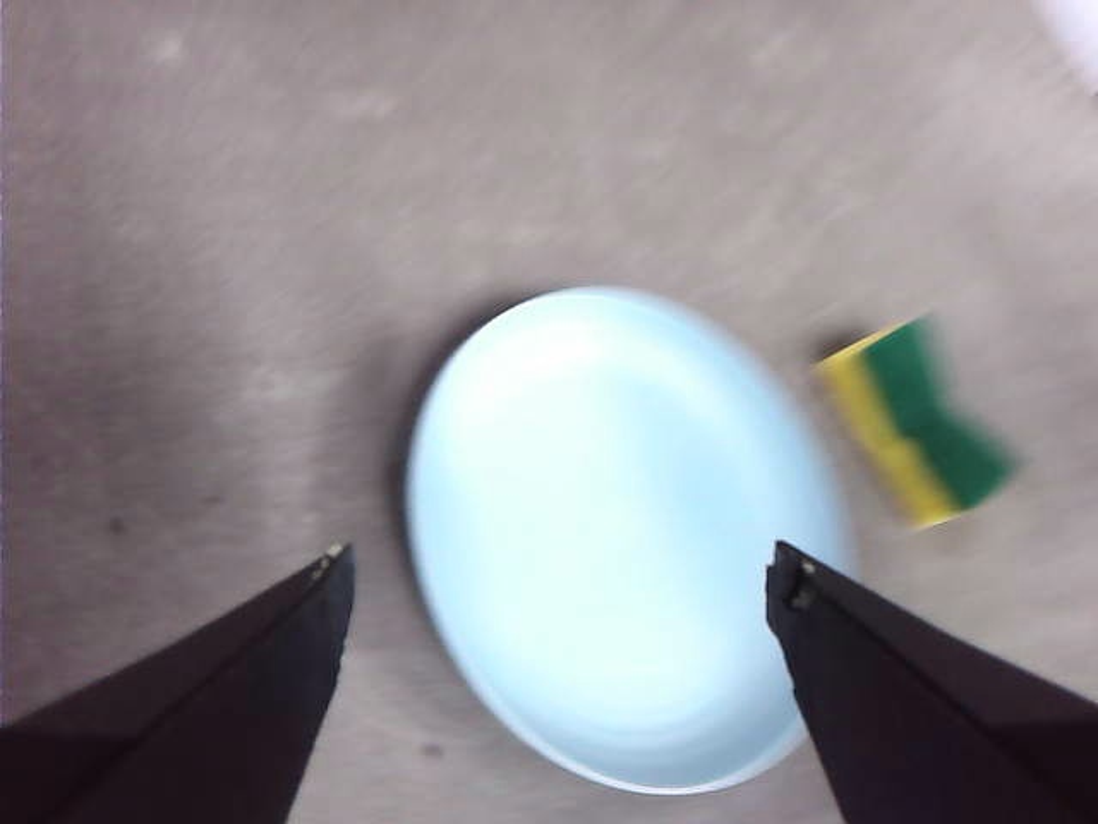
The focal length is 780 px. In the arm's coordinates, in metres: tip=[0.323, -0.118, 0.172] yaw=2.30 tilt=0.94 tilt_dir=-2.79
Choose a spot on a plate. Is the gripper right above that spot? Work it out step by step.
Plate: pixel (627, 534)
Where the gripper would land: (348, 699)
Offset right in the image ~ 0.106 m
Offset up in the image ~ 0.071 m
Image right, in the arm's axes = (cos(yaw), sin(yaw)) = (cos(2.30), sin(2.30)) = (-0.666, 0.746)
Image up, in the arm's axes = (-sin(yaw), cos(yaw)) = (-0.746, -0.666)
Move = offset right * image right + offset up * image up = 0.106 * (-0.666, 0.746) + 0.071 * (-0.746, -0.666) = (-0.124, 0.032) m
Goal = tip + move = (0.323, -0.118) + (-0.124, 0.032) = (0.199, -0.086) m
Distance to move = sqrt((-0.124)**2 + 0.032**2) = 0.128 m
Lined up (within 0.02 m)? 0.128 >= 0.02, so no
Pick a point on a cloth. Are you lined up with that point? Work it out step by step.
Cloth: pixel (918, 418)
Where the gripper would land: (348, 699)
Offset right in the image ~ 0.271 m
Offset up in the image ~ 0.151 m
Image right, in the arm's axes = (cos(yaw), sin(yaw)) = (cos(2.30), sin(2.30)) = (-0.666, 0.746)
Image up, in the arm's axes = (-sin(yaw), cos(yaw)) = (-0.746, -0.666)
Move = offset right * image right + offset up * image up = 0.271 * (-0.666, 0.746) + 0.151 * (-0.746, -0.666) = (-0.293, 0.102) m
Goal = tip + move = (0.323, -0.118) + (-0.293, 0.102) = (0.030, -0.016) m
Distance to move = sqrt((-0.293)**2 + 0.102**2) = 0.310 m
Lined up (within 0.02 m)? 0.310 >= 0.02, so no
